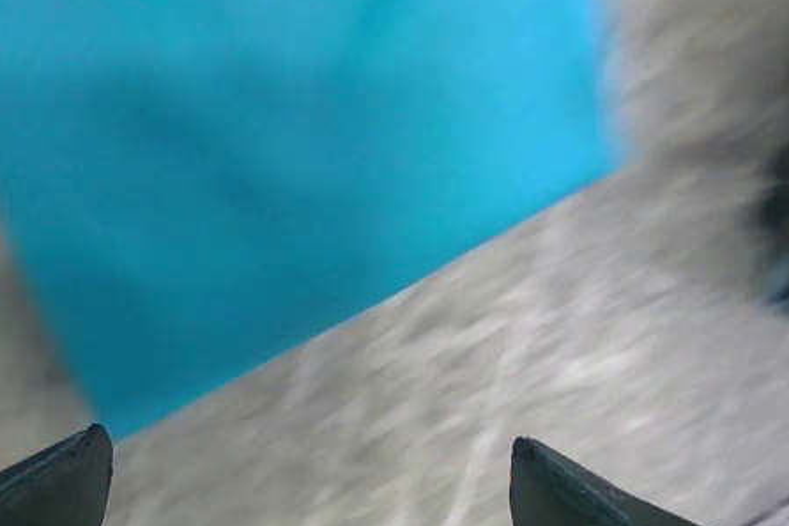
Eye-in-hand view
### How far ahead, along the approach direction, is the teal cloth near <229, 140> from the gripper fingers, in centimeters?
9.2 cm more.

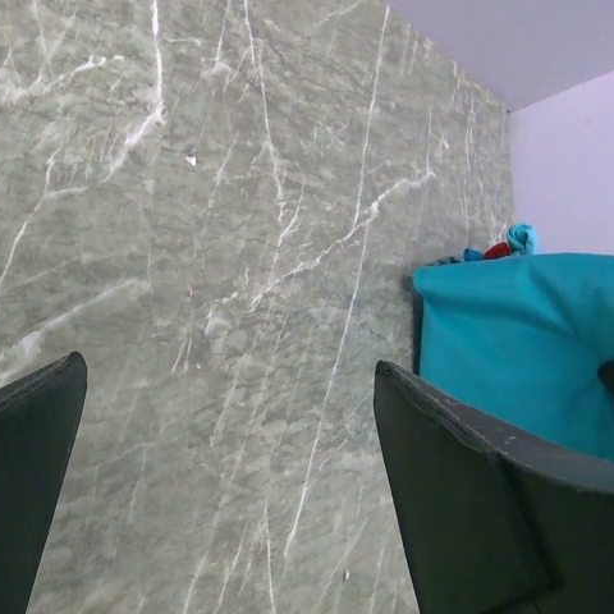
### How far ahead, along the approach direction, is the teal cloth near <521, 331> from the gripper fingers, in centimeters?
20.2 cm more.

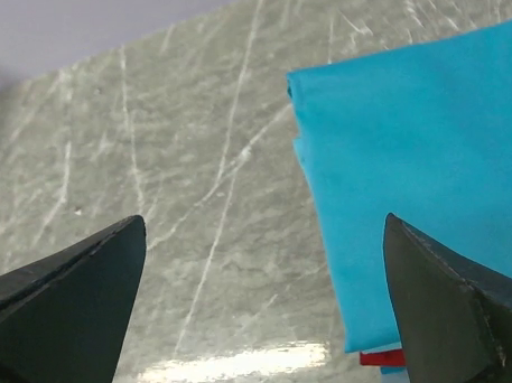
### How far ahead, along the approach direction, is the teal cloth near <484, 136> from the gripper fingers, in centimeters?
11.6 cm more.

